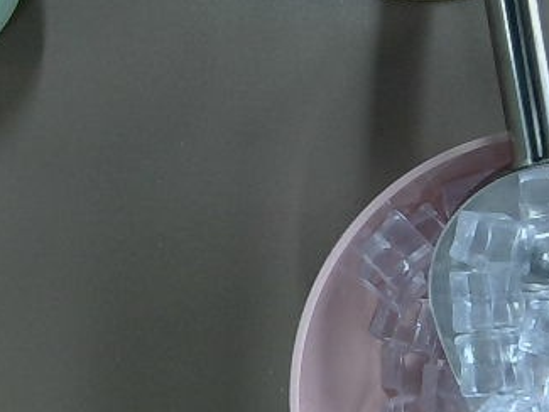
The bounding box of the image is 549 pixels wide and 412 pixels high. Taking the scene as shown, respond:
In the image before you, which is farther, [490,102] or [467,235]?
[490,102]

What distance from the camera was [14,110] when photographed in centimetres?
40.1

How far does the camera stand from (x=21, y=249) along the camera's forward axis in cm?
39.5

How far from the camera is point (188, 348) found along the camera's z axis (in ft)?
1.263

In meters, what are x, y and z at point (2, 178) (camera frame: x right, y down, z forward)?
(-0.135, -0.014, 0.398)

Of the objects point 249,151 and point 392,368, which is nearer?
point 392,368

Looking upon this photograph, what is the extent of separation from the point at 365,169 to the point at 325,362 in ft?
0.357

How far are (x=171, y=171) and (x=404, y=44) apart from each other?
0.435 feet

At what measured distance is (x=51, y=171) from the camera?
1.303ft

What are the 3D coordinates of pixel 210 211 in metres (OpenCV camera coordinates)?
(-0.032, 0.003, 0.390)

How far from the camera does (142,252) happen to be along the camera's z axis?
1.282ft

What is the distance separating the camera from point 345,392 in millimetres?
347

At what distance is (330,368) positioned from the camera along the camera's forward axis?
330 millimetres

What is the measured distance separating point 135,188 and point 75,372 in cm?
9.5

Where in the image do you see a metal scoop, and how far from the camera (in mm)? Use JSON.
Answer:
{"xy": [517, 19], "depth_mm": 260}

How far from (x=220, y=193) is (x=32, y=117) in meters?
0.102

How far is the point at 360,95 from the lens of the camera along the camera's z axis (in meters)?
0.391

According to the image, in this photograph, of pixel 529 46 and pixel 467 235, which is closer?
pixel 529 46
